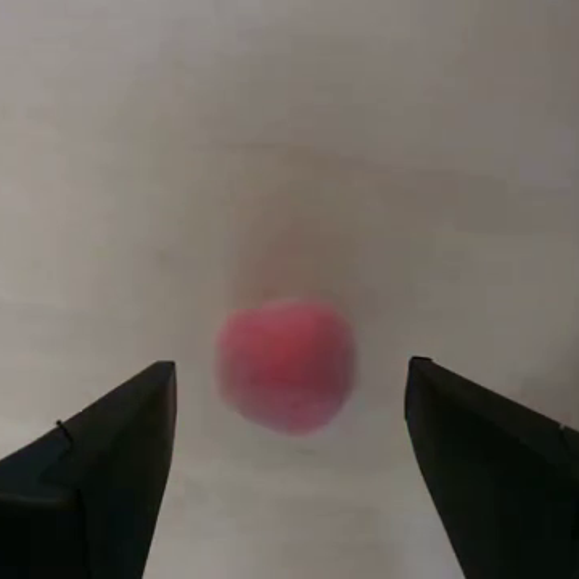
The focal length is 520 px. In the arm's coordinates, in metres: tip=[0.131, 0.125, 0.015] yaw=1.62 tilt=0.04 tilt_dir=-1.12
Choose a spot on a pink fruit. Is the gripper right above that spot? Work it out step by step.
Pink fruit: pixel (285, 340)
Where the gripper would land: (281, 319)
Error right in the picture ≈ 0.002 m
Error up in the picture ≈ -0.006 m
Picture right, in the arm's axes = (cos(yaw), sin(yaw)) = (cos(1.62), sin(1.62)) = (-0.049, 0.999)
Picture up, in the arm's axes = (-sin(yaw), cos(yaw)) = (-0.999, -0.049)
Move = error right * picture right + error up * picture up = 0.002 * (-0.049, 0.999) + (-0.006) * (-0.999, -0.049) = (0.006, 0.002) m
Goal = tip + move = (0.131, 0.125) + (0.006, 0.002) = (0.137, 0.127) m
Length of the move = sqrt(0.006^2 + 0.002^2) = 0.006 m
Lined up (within 0.02 m)? 0.006 < 0.02, so yes
